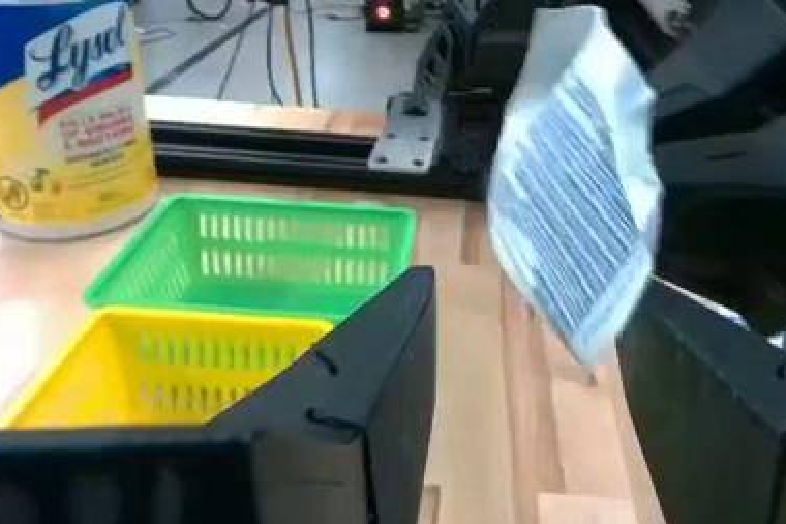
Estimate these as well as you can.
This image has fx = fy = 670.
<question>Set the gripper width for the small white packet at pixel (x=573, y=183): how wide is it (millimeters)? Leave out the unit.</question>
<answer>26</answer>
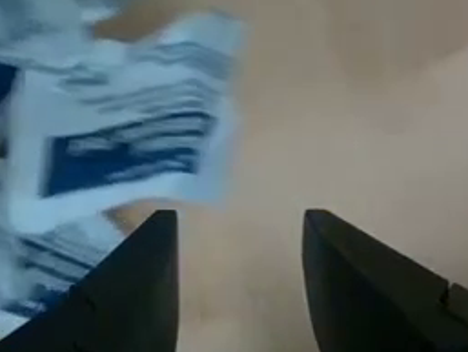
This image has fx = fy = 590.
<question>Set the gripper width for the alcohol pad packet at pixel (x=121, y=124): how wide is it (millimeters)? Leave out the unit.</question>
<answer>46</answer>
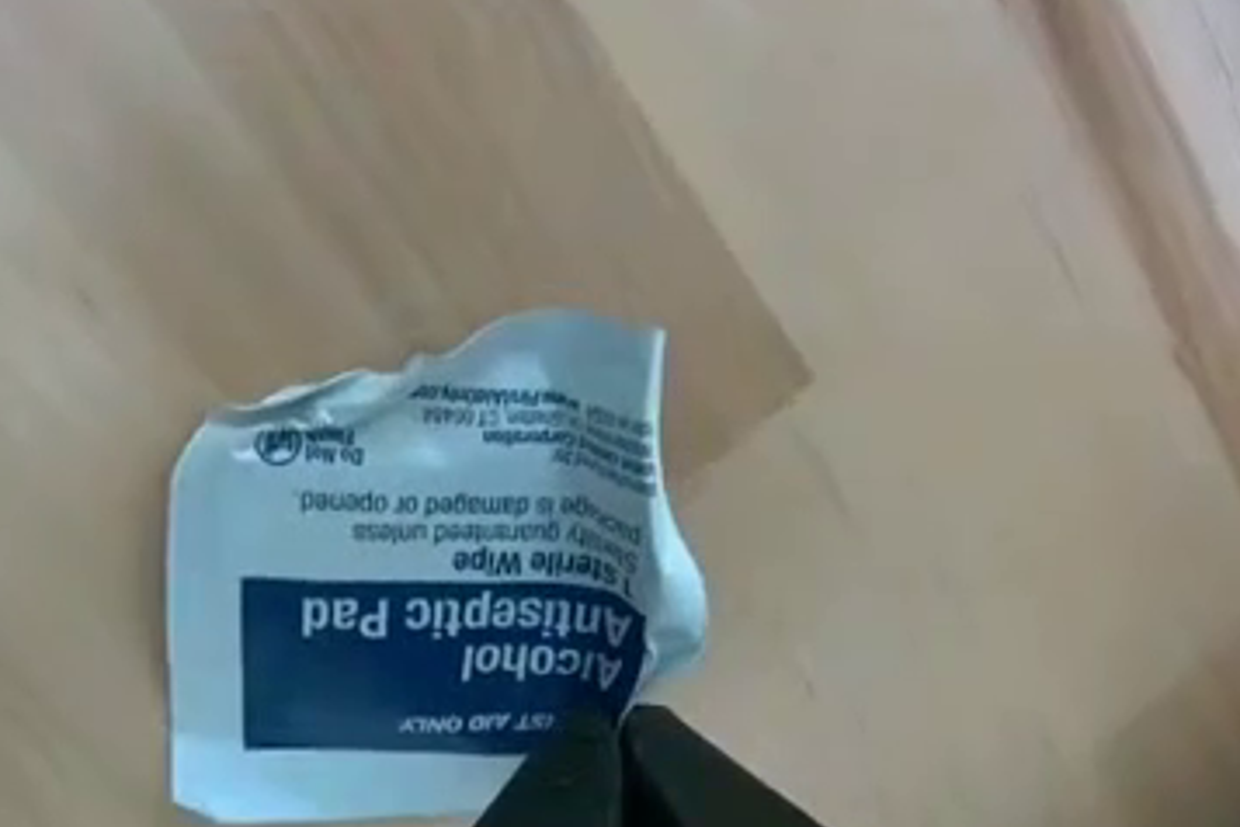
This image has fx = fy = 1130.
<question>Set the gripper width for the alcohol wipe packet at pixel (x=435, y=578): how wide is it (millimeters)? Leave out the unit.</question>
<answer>47</answer>
